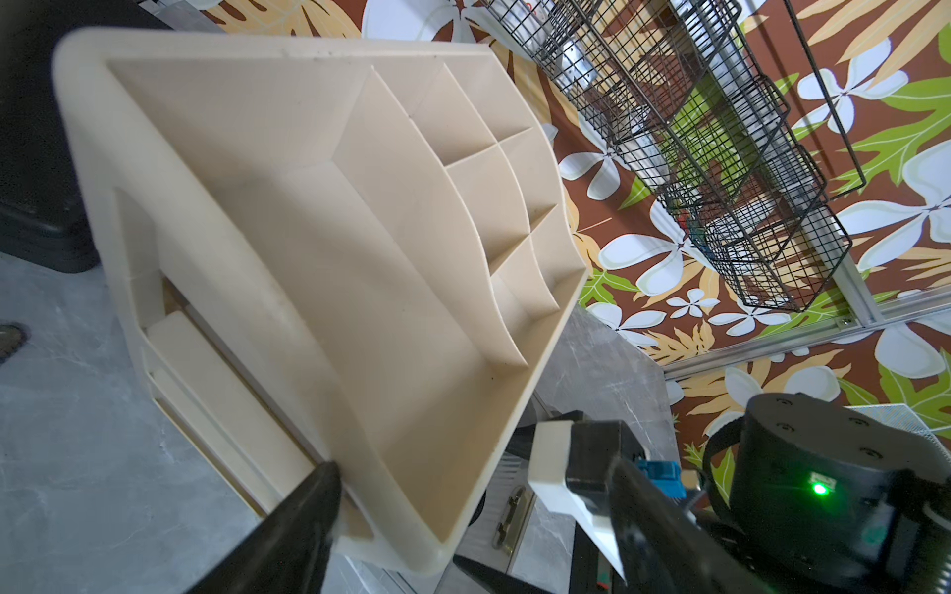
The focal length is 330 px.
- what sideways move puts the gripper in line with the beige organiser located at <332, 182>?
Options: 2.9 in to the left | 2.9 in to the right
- 2.9 in to the left
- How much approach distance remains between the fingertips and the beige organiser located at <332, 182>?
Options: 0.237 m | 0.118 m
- 0.118 m
